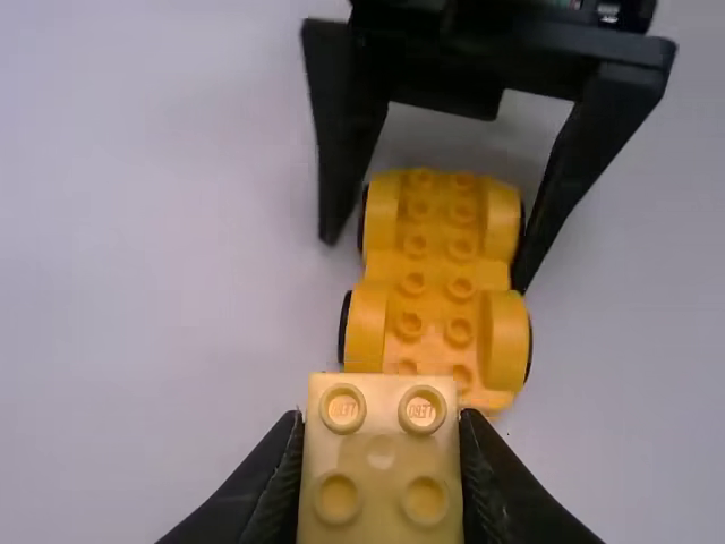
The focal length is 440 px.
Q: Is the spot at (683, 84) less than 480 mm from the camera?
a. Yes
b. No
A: a
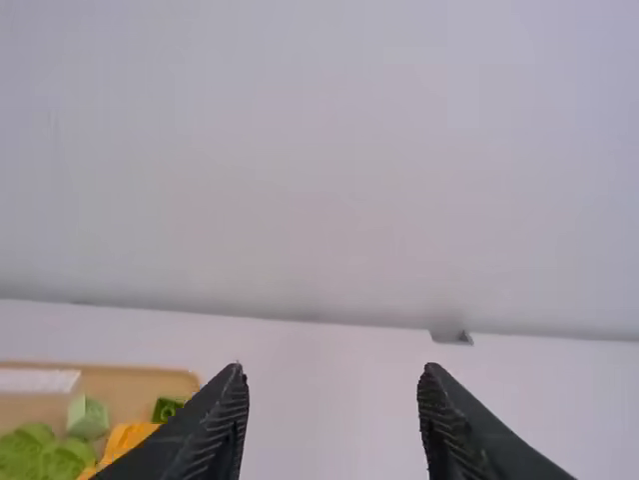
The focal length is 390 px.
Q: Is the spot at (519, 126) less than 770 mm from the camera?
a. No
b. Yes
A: b
